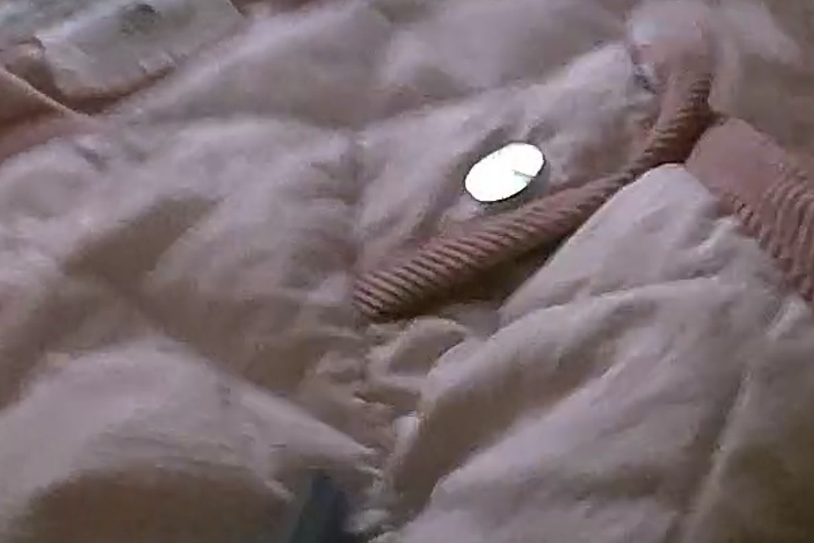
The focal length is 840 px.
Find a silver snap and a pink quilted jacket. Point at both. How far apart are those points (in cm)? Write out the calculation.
Silver snap: pixel (501, 177), depth ≈ 20.1 cm
Pink quilted jacket: pixel (156, 303), depth ≈ 19.2 cm
Offset in the image plane ≈ 8.9 cm
Depth offset = 20.1 − 19.2 = 0.9 cm
Straight-line distance = √(offset in the image plane² + depth offset²) = √(8.9² + 0.9²) = 8.9 cm
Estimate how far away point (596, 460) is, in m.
0.090
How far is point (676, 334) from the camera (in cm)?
9.4
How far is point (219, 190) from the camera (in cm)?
21.4
